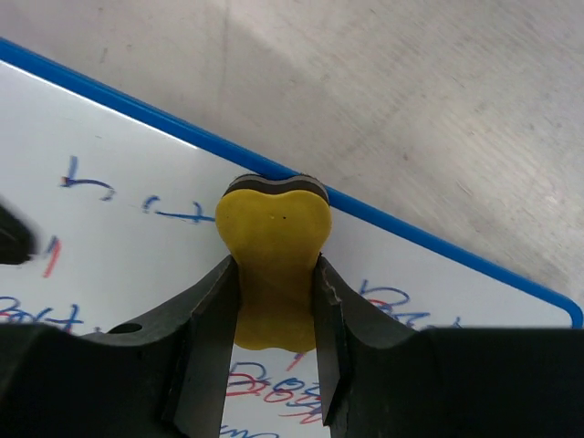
[request] How long would a straight line from the board at (119, 255) to the small yellow eraser at (274, 228) be? No need to be exact.
[reply] 70 mm.
[request] Which has more distance from the camera: the small yellow eraser at (274, 228) or the spot at pixel (273, 379)?
[reply] The spot at pixel (273, 379).
[request] Give the depth of the spot at pixel (255, 173) relative to the camera. No need to be exact.
[reply] 133 mm.
[request] How far from the camera would you say the spot at pixel (248, 392) is? No need to be exact.
[reply] 187 mm.
